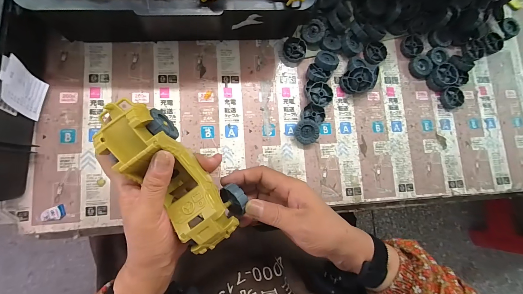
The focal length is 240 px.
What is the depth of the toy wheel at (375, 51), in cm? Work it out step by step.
Endpoints: (363, 53), (387, 53)
True span ≈ 4.3 cm
Apparent span = 387 - 363 = 24 px
Distance = focal length · true span / apparent span = 240 · 4.3 / 24 = 43.0 cm
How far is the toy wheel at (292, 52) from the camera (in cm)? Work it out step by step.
Endpoints: (293, 37), (293, 63)
True span ≈ 4.5 cm
Apparent span = 63 - 37 = 26 px
Distance = focal length · true span / apparent span = 240 · 4.5 / 26 = 41.5 cm
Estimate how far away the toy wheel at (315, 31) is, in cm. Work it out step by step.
Endpoints: (300, 30), (326, 30)
True span ≈ 4.2 cm
Apparent span = 326 - 300 = 26 px
Distance = focal length · true span / apparent span = 240 · 4.2 / 26 = 38.8 cm
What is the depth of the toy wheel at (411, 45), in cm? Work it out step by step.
Endpoints: (400, 46), (423, 46)
True span ≈ 4.4 cm
Apparent span = 423 - 400 = 23 px
Distance = focal length · true span / apparent span = 240 · 4.4 / 23 = 45.9 cm
